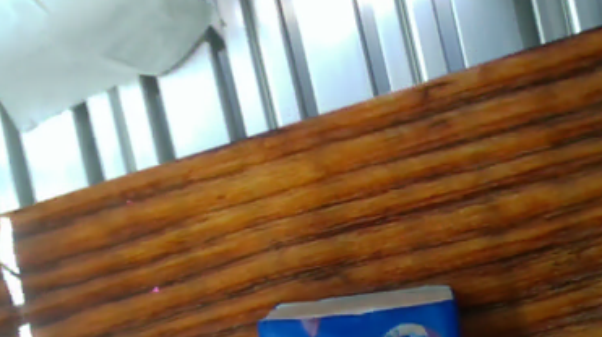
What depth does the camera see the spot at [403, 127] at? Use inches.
14.7 inches, roughly.
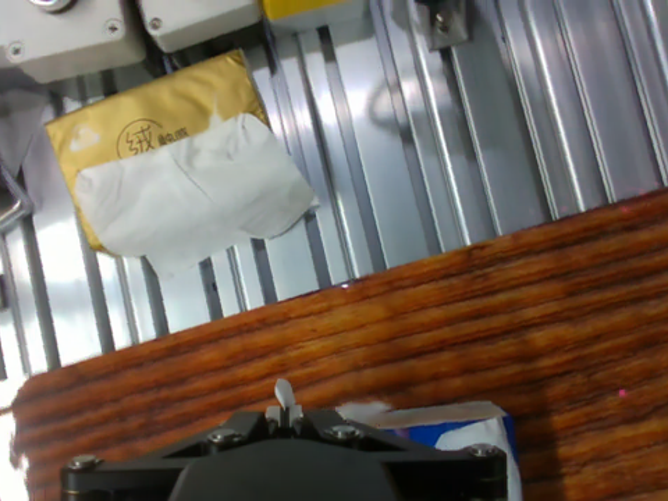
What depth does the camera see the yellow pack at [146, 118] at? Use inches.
15.1 inches, roughly.
